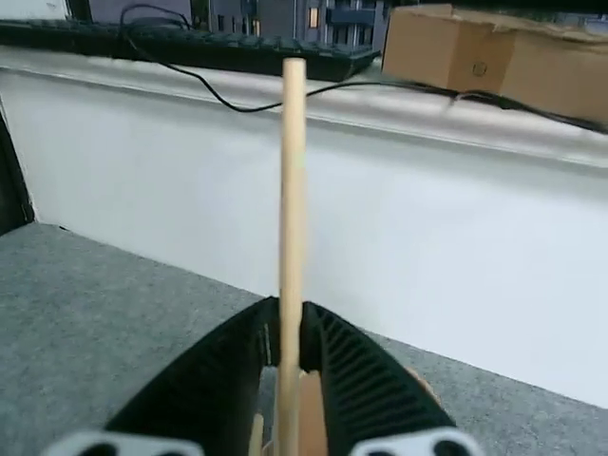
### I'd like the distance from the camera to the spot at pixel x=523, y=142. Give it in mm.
It's roughly 318 millimetres from the lens.

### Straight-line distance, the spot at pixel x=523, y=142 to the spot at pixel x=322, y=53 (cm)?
Close to 17.6 centimetres.

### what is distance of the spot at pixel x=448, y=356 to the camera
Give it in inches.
It's 18.3 inches away.

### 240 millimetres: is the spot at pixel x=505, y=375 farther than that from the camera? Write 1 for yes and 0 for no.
1

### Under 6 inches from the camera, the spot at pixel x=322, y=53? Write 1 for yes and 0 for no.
0

